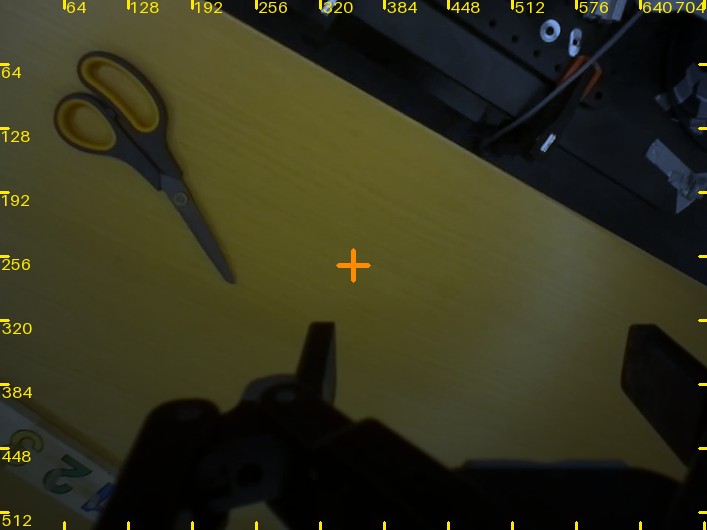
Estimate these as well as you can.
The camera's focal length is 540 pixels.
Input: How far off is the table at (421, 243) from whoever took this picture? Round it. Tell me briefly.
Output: Somewhere near 47 cm.
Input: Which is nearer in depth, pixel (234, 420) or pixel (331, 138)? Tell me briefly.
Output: Pixel (234, 420) is nearer.
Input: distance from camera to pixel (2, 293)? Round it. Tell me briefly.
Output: That's 46 cm.
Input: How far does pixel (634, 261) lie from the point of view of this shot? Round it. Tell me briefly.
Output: Somewhere near 48 cm.
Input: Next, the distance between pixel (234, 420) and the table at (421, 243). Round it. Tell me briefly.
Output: approx 36 cm
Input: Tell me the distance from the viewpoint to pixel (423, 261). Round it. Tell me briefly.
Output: 47 cm.
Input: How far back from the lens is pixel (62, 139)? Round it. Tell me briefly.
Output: That's 43 cm.
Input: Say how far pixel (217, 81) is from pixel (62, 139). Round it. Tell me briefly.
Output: About 13 cm, straight-line.
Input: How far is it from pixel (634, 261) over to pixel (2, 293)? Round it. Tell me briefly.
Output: Close to 54 cm.
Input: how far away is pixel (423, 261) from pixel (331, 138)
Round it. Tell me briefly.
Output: About 13 cm apart.
